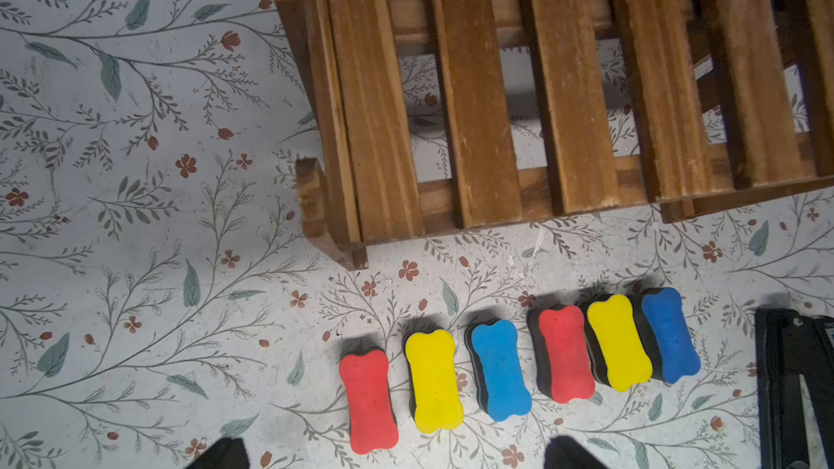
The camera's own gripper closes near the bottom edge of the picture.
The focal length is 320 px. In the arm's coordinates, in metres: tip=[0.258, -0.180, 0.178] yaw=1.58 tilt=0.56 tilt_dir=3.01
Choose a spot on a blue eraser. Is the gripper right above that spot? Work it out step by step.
Blue eraser: at (505, 398)
Spot straight below the gripper: (374, 362)
Gap right in the image ≈ 0.101 m
Gap up in the image ≈ -0.027 m
Image right, in the arm's axes = (cos(yaw), sin(yaw)) = (cos(1.58), sin(1.58)) = (-0.009, 1.000)
Image up, in the arm's axes = (-sin(yaw), cos(yaw)) = (-1.000, -0.009)
Move = gap right * image right + gap up * image up = 0.101 * (-0.009, 1.000) + (-0.027) * (-1.000, -0.009) = (0.026, 0.101) m
Target = tip + move = (0.258, -0.180) + (0.026, 0.101) = (0.284, -0.079) m
Length of the move = sqrt(0.026^2 + 0.101^2) = 0.104 m
Lined up (within 0.02 m)? 0.104 >= 0.02, so no
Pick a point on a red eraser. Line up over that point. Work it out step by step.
Red eraser: at (364, 370)
Spot straight below the gripper: (374, 362)
Gap right in the image ≈ -0.008 m
Gap up in the image ≈ -0.005 m
Image right, in the arm's axes = (cos(yaw), sin(yaw)) = (cos(1.58), sin(1.58)) = (-0.009, 1.000)
Image up, in the arm's axes = (-sin(yaw), cos(yaw)) = (-1.000, -0.009)
Move = gap right * image right + gap up * image up = -0.008 * (-0.009, 1.000) + (-0.005) * (-1.000, -0.009) = (0.005, -0.008) m
Target = tip + move = (0.258, -0.180) + (0.005, -0.008) = (0.263, -0.188) m
Length of the move = sqrt(0.005^2 + (-0.008)^2) = 0.009 m
Lined up to begin with (within 0.02 m)? 0.009 < 0.02, so yes
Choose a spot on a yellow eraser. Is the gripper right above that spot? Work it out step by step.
Yellow eraser: at (436, 406)
Spot straight below the gripper: (374, 362)
Gap right in the image ≈ 0.047 m
Gap up in the image ≈ -0.030 m
Image right, in the arm's axes = (cos(yaw), sin(yaw)) = (cos(1.58), sin(1.58)) = (-0.009, 1.000)
Image up, in the arm's axes = (-sin(yaw), cos(yaw)) = (-1.000, -0.009)
Move = gap right * image right + gap up * image up = 0.047 * (-0.009, 1.000) + (-0.030) * (-1.000, -0.009) = (0.030, 0.047) m
Target = tip + move = (0.258, -0.180) + (0.030, 0.047) = (0.288, -0.133) m
Length of the move = sqrt(0.030^2 + 0.047^2) = 0.056 m
Lined up (within 0.02 m)? 0.056 >= 0.02, so no
